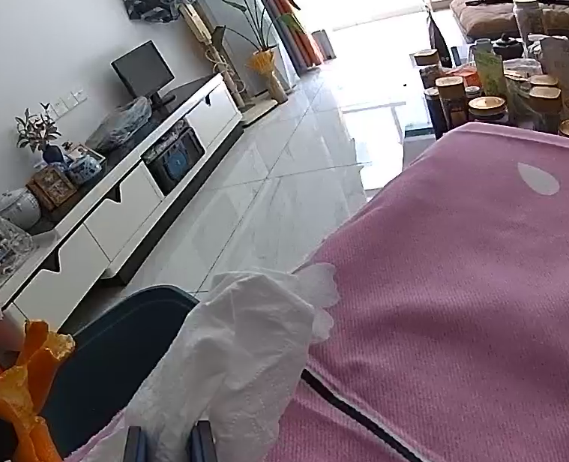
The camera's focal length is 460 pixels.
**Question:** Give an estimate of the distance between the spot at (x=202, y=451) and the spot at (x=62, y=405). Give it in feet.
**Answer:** 1.3 ft

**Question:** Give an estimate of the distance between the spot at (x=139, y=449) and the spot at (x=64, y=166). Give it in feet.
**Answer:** 6.5 ft

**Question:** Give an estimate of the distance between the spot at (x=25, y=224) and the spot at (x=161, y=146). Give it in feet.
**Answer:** 2.5 ft

